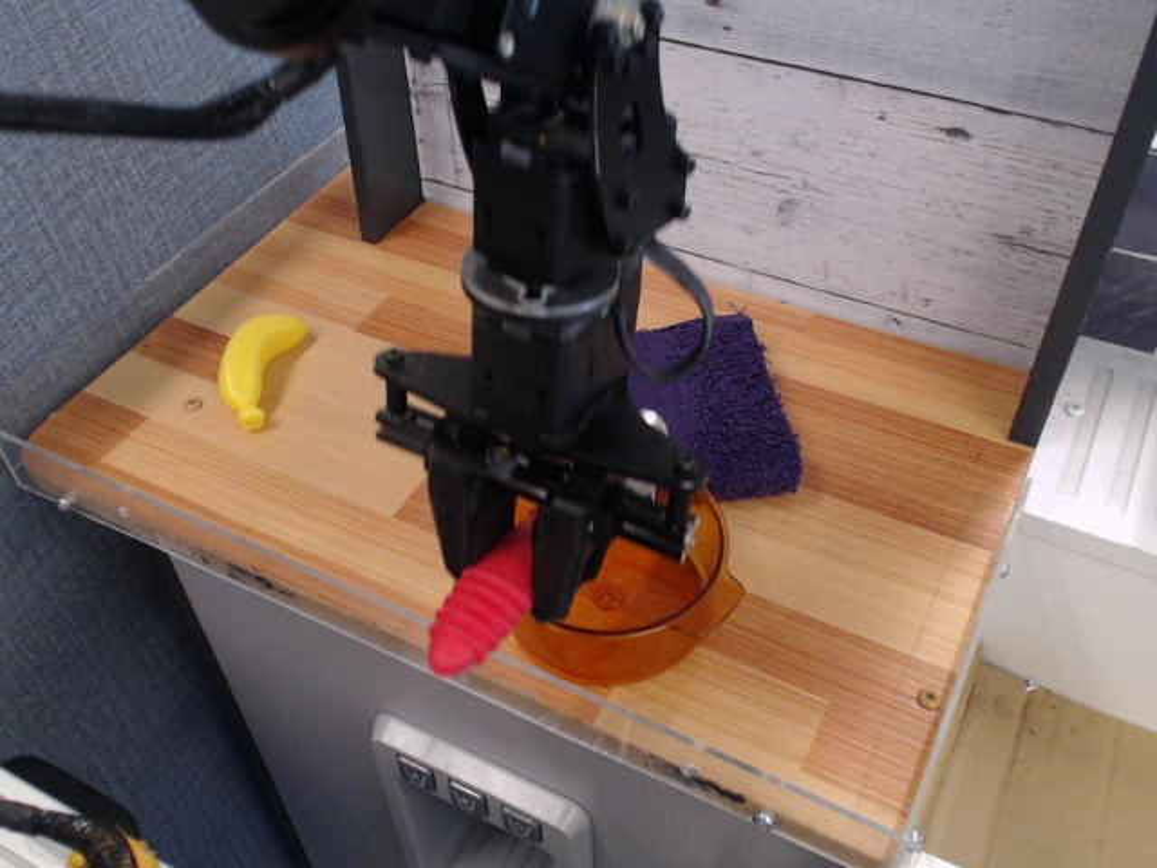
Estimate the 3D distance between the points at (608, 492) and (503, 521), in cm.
5.5
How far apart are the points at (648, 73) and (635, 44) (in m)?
0.008
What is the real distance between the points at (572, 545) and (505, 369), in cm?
5.3
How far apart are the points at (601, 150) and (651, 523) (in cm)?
10.5
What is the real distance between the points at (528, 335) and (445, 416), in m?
0.05
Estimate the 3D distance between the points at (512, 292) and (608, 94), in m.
0.06
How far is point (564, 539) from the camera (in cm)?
30.2
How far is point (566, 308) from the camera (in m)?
0.26
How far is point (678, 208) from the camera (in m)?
0.28
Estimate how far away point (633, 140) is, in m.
0.26
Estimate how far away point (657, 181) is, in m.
0.26
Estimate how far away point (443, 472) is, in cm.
31.1
